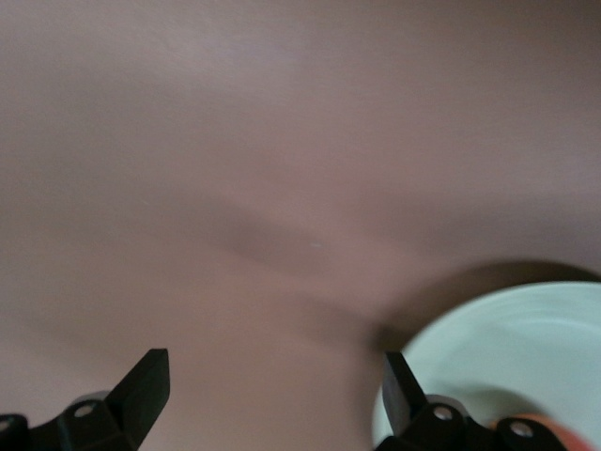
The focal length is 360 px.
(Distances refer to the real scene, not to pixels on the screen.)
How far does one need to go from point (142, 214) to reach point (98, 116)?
80 mm

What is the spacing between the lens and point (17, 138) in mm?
291

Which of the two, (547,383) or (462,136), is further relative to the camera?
(547,383)

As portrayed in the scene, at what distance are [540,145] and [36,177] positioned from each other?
0.373 metres

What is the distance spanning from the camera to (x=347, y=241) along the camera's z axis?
10.16 inches

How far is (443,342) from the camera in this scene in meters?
0.252

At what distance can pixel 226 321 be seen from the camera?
0.961ft

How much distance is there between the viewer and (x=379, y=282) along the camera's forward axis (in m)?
0.261

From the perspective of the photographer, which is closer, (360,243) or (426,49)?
(426,49)

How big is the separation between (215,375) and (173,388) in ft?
0.150

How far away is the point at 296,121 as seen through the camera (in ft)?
0.807

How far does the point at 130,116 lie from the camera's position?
0.268 meters

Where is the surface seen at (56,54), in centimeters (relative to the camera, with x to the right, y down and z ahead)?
(-18.2, -12.8, 26.7)

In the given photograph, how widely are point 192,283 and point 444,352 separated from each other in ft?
0.644

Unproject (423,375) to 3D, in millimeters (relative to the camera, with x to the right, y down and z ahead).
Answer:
(87, 107, 260)

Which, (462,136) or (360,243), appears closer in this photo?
(462,136)

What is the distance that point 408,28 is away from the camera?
0.721ft
